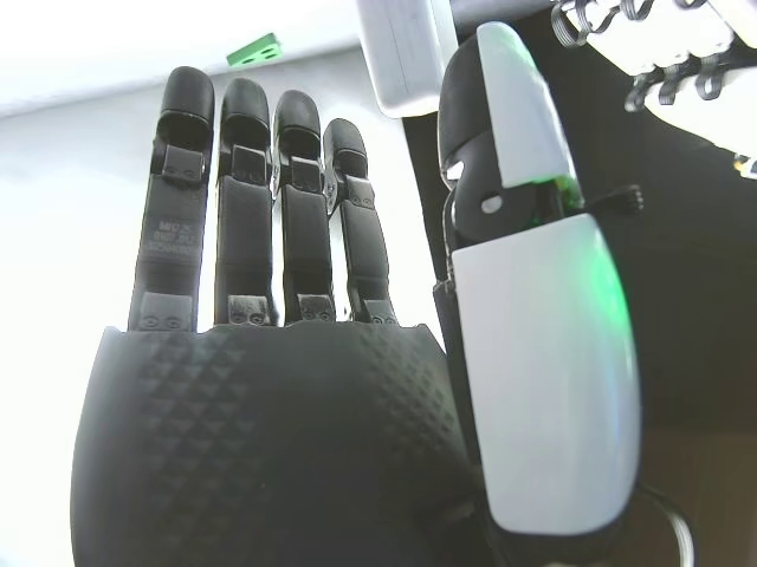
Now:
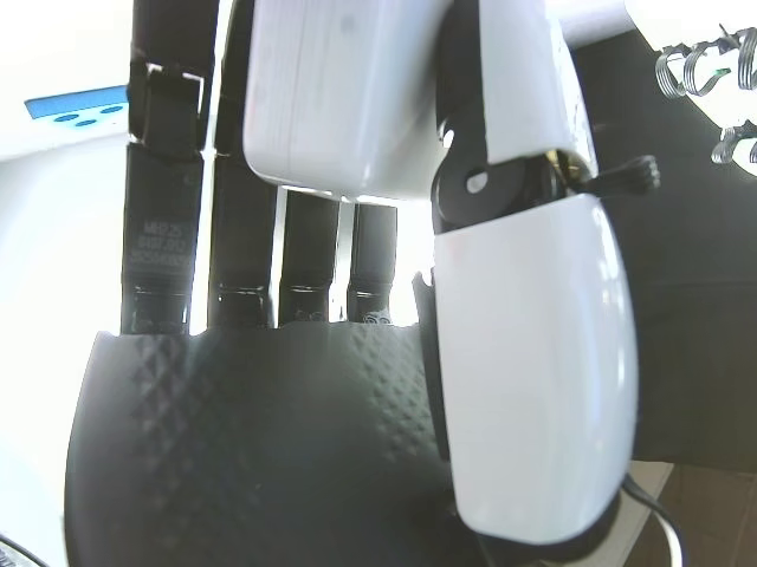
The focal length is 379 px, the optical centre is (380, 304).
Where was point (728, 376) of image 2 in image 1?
[670, 341]
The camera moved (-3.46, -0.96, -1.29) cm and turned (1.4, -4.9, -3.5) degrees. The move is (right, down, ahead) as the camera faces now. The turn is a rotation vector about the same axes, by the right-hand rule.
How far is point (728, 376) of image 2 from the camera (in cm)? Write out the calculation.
In image 1: (670, 341)
Lens distortion: too large to triangulate
Depth by eye ≈ 69.8 cm
